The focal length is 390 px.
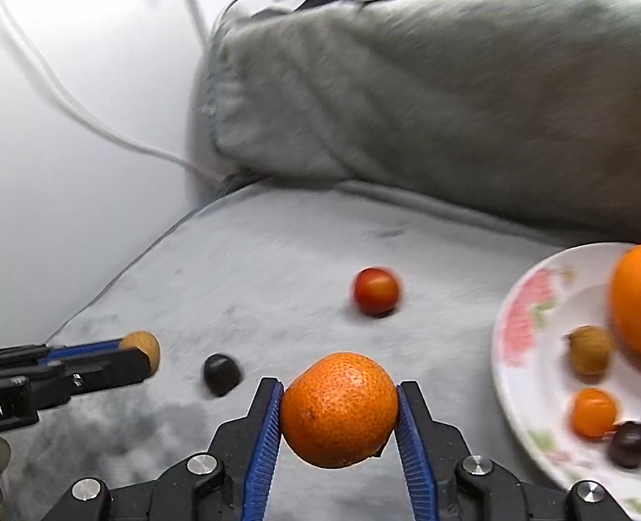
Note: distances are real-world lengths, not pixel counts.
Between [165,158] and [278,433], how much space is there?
1.356ft

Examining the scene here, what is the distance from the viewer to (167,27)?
38.0cm

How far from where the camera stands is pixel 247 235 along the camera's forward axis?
392 mm

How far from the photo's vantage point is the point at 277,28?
0.34 meters

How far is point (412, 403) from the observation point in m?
0.10

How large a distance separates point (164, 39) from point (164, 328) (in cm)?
33.4

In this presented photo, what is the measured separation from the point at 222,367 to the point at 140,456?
0.09 metres

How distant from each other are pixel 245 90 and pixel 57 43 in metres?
0.23

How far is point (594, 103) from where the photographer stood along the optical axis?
7.13 inches

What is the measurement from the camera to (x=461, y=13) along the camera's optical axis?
0.21 meters

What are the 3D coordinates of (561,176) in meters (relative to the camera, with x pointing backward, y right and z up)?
(-0.230, 0.166, 0.062)

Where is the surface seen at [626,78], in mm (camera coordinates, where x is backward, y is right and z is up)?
(-157, 177, 113)

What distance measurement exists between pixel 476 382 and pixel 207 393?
17.2 cm

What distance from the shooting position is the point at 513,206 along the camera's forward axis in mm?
283

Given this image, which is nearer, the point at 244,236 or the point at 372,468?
the point at 372,468

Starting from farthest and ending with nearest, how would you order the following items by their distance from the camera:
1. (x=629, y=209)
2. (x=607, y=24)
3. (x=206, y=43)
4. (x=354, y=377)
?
(x=206, y=43), (x=629, y=209), (x=607, y=24), (x=354, y=377)

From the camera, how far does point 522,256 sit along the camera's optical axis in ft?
0.87

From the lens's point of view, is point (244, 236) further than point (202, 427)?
Yes

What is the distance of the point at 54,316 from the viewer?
0.36 meters

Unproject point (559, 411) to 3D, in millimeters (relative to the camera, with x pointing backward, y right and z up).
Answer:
(-159, 121, -75)

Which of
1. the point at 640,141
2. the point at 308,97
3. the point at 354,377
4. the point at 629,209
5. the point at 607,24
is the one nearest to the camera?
the point at 354,377

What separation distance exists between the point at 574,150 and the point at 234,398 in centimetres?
27.7

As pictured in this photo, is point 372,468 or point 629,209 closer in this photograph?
point 372,468
